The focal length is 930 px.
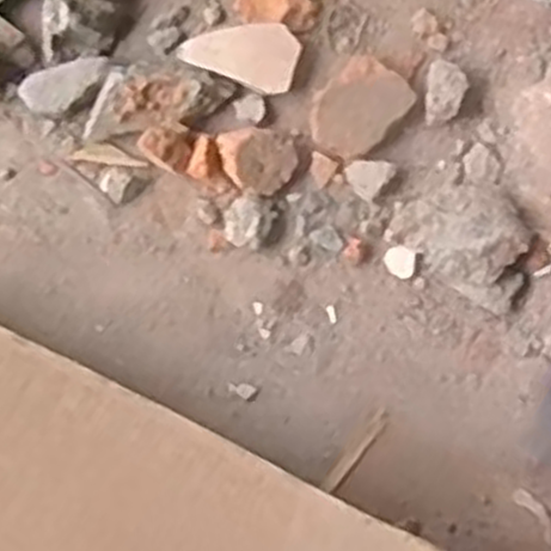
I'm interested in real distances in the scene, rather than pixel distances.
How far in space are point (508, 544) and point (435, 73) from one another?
10.43 inches

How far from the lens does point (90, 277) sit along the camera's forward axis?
554 mm

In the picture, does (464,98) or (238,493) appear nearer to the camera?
(238,493)

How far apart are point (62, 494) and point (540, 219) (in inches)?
11.77

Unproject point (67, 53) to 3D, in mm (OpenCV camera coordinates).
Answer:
(-124, -133, 552)

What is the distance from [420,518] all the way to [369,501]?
2.8 cm

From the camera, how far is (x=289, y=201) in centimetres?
55.2

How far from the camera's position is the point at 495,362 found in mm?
537

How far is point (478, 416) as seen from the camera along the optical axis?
0.533 meters

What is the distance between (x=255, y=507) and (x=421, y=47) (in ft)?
0.930

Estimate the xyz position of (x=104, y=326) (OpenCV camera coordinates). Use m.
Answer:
(-0.097, 0.028, 0.545)

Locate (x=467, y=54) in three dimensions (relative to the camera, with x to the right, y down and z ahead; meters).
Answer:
(0.117, -0.135, 0.553)

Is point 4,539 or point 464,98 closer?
point 4,539

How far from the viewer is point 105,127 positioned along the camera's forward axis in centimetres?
55.1

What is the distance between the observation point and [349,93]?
538 millimetres

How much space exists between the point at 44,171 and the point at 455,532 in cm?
31.0

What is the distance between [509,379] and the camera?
53.5 cm

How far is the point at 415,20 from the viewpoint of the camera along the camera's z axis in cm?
55.4

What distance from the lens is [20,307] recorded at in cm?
54.6

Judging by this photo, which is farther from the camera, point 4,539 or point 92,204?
point 92,204

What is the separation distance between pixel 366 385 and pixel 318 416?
0.106 feet
